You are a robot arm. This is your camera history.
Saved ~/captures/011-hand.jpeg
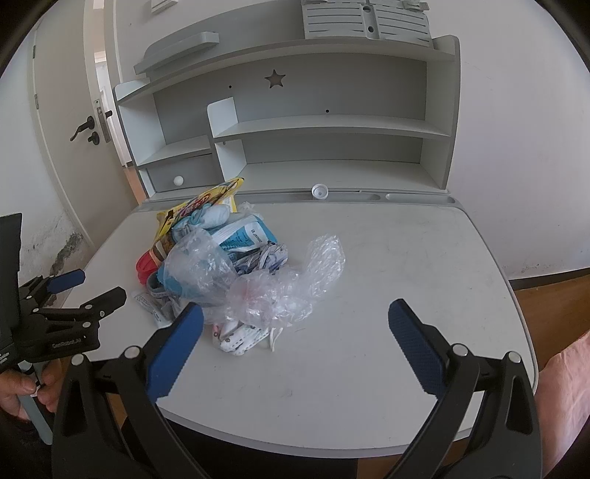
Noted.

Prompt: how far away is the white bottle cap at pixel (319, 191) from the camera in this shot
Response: 40.4 cm, roughly.

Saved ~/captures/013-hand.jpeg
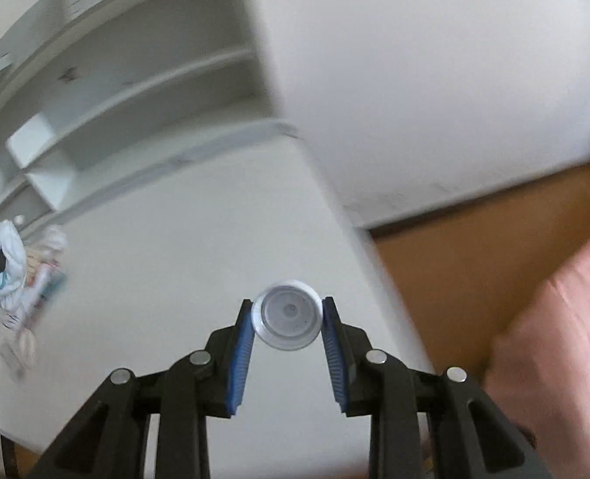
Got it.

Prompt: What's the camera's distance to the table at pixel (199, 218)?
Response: Somewhere near 27.5 cm.

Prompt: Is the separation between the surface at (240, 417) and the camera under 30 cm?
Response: Yep

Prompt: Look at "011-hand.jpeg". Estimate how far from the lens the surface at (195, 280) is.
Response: The surface at (195, 280) sits about 19.4 cm away.

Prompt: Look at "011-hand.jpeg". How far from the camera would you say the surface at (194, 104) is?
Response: Roughly 47.0 cm from the viewpoint.

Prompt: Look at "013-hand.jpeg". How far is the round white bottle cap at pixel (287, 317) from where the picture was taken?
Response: 10.9 cm, roughly.

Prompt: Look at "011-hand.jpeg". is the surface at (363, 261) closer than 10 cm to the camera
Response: Nope

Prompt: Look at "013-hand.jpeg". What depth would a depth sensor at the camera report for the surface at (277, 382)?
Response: It's about 16.2 cm away.

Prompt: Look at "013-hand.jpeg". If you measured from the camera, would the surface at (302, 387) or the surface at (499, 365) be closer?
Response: The surface at (302, 387) is in front.

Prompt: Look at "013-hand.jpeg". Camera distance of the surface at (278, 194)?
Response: It's 27.7 cm away.

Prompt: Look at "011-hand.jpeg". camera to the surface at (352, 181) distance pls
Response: Its depth is about 44.5 cm.

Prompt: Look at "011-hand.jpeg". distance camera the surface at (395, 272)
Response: About 26.1 cm from the camera.

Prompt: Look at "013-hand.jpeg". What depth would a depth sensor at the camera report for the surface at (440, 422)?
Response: Its depth is about 5.6 cm.

